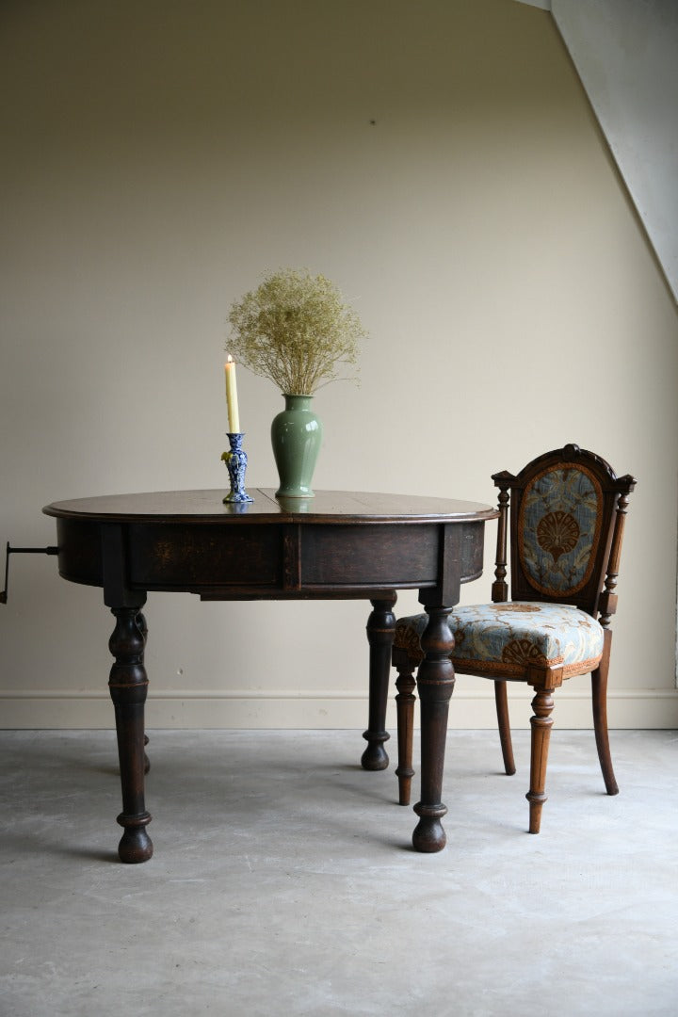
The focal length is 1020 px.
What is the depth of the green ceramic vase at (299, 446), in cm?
271.5
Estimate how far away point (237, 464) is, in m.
2.602
